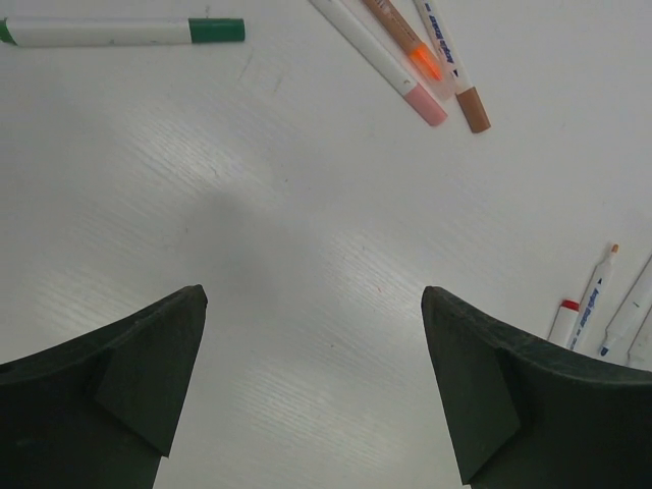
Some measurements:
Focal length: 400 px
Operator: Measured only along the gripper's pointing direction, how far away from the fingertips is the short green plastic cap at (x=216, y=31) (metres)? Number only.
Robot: 0.155
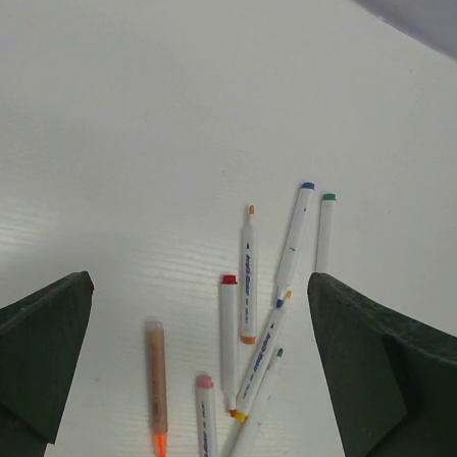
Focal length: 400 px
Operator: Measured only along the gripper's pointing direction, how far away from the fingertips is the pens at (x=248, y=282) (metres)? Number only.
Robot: 0.093
